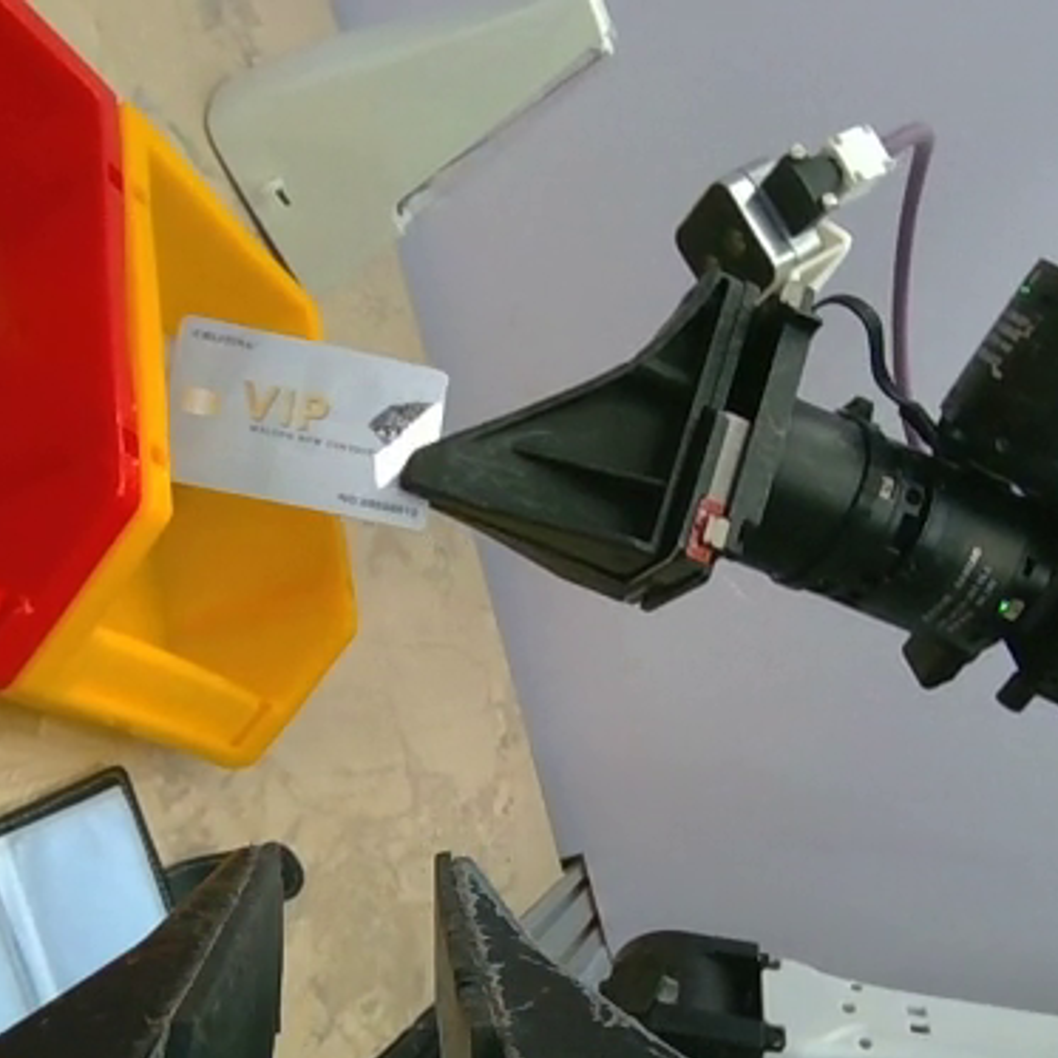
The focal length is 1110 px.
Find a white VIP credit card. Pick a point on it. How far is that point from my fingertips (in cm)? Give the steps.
Where the fingertips would meet: pixel (354, 873), depth ≈ 14.8 cm
White VIP credit card: pixel (279, 418), depth ≈ 34.0 cm
Forward = object depth - fingertip depth = 34.0 - 14.8 = 19.2 cm
Right of the fingertips ≈ -3.4 cm
Down from the fingertips ≈ -10.8 cm
Straight-line distance = √(forward² + right² + down²) = √(19.2² + (-3.4)² + (-10.8)²) = 22.3 cm
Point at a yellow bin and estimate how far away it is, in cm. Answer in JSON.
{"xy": [216, 616], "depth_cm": 40.6}
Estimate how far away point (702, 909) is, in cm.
80.7
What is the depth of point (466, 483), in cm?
33.8
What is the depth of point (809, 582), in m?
0.359
